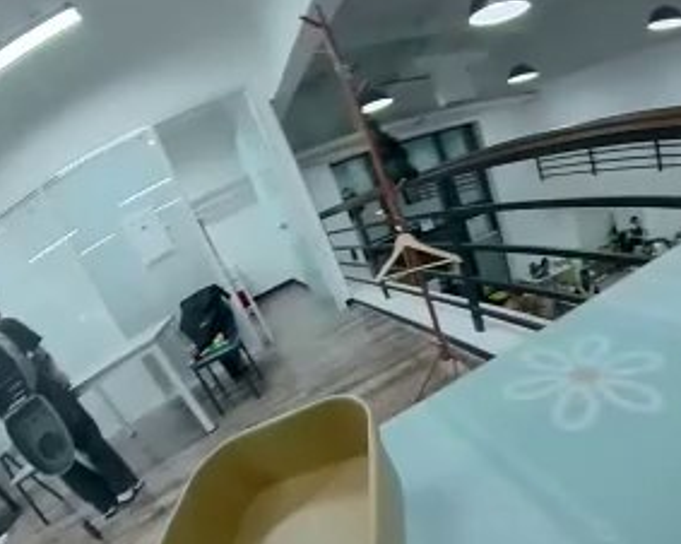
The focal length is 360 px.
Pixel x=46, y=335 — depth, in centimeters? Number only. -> 303.4
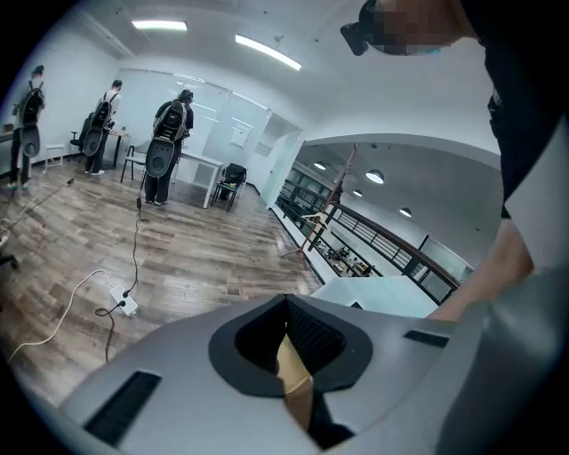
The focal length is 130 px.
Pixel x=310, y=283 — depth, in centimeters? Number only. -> 155.5
